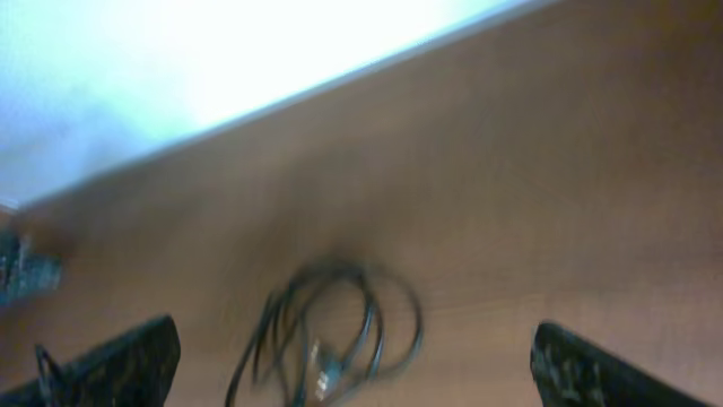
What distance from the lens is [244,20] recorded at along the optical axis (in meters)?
0.539

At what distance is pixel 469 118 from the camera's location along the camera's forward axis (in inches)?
19.09

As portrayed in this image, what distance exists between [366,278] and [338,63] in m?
0.370

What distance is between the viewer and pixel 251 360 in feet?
1.472

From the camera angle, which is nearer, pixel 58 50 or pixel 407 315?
pixel 407 315

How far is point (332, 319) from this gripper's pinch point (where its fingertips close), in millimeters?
351

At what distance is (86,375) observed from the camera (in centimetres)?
6.3

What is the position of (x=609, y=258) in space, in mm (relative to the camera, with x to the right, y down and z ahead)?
(236, 53, 342)

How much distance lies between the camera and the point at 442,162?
18.47 inches

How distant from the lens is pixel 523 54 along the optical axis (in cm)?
49.7

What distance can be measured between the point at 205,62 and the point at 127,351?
2.034 feet

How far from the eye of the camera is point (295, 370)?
0.419m

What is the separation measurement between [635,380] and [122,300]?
70.4 cm

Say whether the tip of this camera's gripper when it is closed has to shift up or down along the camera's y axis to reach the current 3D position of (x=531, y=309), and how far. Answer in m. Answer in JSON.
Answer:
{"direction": "down", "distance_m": 0.068}

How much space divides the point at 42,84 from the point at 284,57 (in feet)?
1.378

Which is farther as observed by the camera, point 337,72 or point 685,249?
point 337,72

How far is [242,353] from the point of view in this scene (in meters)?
0.458

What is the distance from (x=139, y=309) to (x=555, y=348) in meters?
0.640

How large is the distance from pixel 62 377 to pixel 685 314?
405mm

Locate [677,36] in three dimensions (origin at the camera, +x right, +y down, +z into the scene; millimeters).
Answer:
(367, -190, 418)

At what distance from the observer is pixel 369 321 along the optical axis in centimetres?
40.9

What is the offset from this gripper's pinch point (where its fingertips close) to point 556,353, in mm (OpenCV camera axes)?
(46, 0, -11)

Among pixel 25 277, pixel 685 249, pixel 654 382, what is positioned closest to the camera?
pixel 654 382

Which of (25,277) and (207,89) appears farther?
(207,89)

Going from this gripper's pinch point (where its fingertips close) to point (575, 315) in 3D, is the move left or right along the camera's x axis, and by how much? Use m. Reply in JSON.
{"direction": "right", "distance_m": 0.198}

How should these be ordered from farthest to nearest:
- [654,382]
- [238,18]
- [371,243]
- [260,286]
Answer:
1. [238,18]
2. [260,286]
3. [371,243]
4. [654,382]

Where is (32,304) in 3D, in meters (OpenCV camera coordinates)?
(-0.632, 0.199, 0.704)
